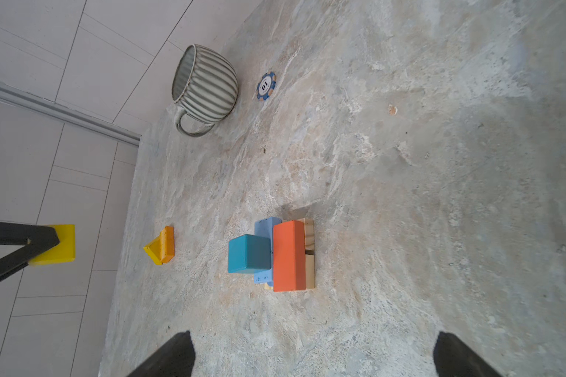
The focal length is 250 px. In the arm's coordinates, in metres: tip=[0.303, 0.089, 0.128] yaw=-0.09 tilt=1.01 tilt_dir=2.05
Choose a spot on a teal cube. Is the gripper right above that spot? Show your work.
Teal cube: pixel (249, 249)
Going straight down, the gripper lands at: (414, 322)
Offset right in the image ≈ -0.120 m
Offset up in the image ≈ 0.055 m
Image right, in the arm's axes = (cos(yaw), sin(yaw)) = (cos(-0.09), sin(-0.09)) = (0.996, -0.090)
Image up, in the arm's axes = (-sin(yaw), cos(yaw)) = (0.090, 0.996)
Move = offset right × image right + offset up × image up = -0.120 × (0.996, -0.090) + 0.055 × (0.090, 0.996) = (-0.115, 0.066) m
Goal = tip + move = (0.303, 0.089) + (-0.115, 0.066) = (0.188, 0.155) m
Length of the move = √((-0.115)² + 0.066²) = 0.133 m
Lined up (within 0.02 m)? 0.133 ≥ 0.02, so no
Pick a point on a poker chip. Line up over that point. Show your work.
Poker chip: pixel (264, 90)
Going straight down, the gripper lands at: (414, 322)
Offset right in the image ≈ -0.172 m
Offset up in the image ≈ 0.281 m
Image right, in the arm's axes = (cos(yaw), sin(yaw)) = (cos(-0.09), sin(-0.09)) = (0.996, -0.090)
Image up, in the arm's axes = (-sin(yaw), cos(yaw)) = (0.090, 0.996)
Move = offset right × image right + offset up × image up = -0.172 × (0.996, -0.090) + 0.281 × (0.090, 0.996) = (-0.146, 0.295) m
Goal = tip + move = (0.303, 0.089) + (-0.146, 0.295) = (0.157, 0.384) m
Length of the move = √((-0.146)² + 0.295²) = 0.329 m
Lined up to begin with (within 0.02 m)? 0.329 ≥ 0.02, so no
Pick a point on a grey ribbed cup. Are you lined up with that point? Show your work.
Grey ribbed cup: pixel (205, 86)
Going straight down, the gripper lands at: (414, 322)
Offset right in the image ≈ -0.236 m
Offset up in the image ≈ 0.287 m
Image right, in the arm's axes = (cos(yaw), sin(yaw)) = (cos(-0.09), sin(-0.09)) = (0.996, -0.090)
Image up, in the arm's axes = (-sin(yaw), cos(yaw)) = (0.090, 0.996)
Move = offset right × image right + offset up × image up = -0.236 × (0.996, -0.090) + 0.287 × (0.090, 0.996) = (-0.209, 0.307) m
Goal = tip + move = (0.303, 0.089) + (-0.209, 0.307) = (0.094, 0.396) m
Length of the move = √((-0.209)² + 0.307²) = 0.371 m
Lined up (within 0.02 m)? 0.371 ≥ 0.02, so no
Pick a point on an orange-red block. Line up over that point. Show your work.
Orange-red block: pixel (289, 232)
Going straight down, the gripper lands at: (414, 322)
Offset right in the image ≈ -0.096 m
Offset up in the image ≈ 0.071 m
Image right, in the arm's axes = (cos(yaw), sin(yaw)) = (cos(-0.09), sin(-0.09)) = (0.996, -0.090)
Image up, in the arm's axes = (-sin(yaw), cos(yaw)) = (0.090, 0.996)
Move = offset right × image right + offset up × image up = -0.096 × (0.996, -0.090) + 0.071 × (0.090, 0.996) = (-0.089, 0.079) m
Goal = tip + move = (0.303, 0.089) + (-0.089, 0.079) = (0.214, 0.168) m
Length of the move = √((-0.089)² + 0.079²) = 0.119 m
Lined up to begin with (within 0.02 m)? 0.119 ≥ 0.02, so no
